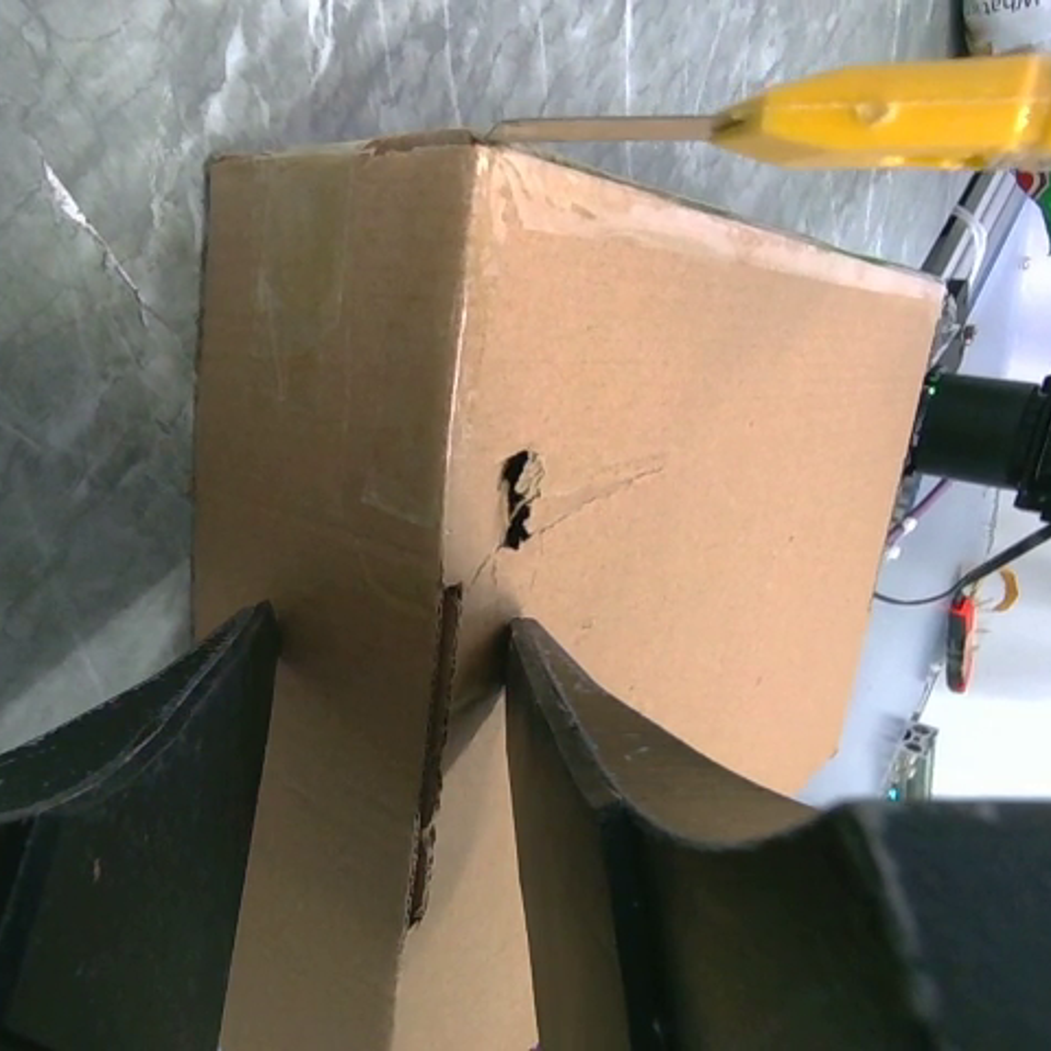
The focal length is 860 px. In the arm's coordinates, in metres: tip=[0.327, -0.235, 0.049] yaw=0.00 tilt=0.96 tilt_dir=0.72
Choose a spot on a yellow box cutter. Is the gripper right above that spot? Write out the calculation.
Yellow box cutter: at (1019, 110)
Where the gripper would land: (385, 632)
Gap right in the image ≈ 0.001 m
Gap up in the image ≈ 0.076 m
Image right, in the arm's axes = (cos(yaw), sin(yaw)) = (cos(0.00), sin(0.00)) = (1.000, 0.000)
Image up, in the arm's axes = (-sin(yaw), cos(yaw)) = (0.000, 1.000)
Move = gap right × image right + gap up × image up = 0.001 × (1.000, 0.000) + 0.076 × (0.000, 1.000) = (0.001, 0.076) m
Target = tip + move = (0.327, -0.235) + (0.001, 0.076) = (0.328, -0.159) m
Distance to move = √(0.001² + 0.076²) = 0.076 m
Lined up (within 0.02 m)? 0.076 ≥ 0.02, so no
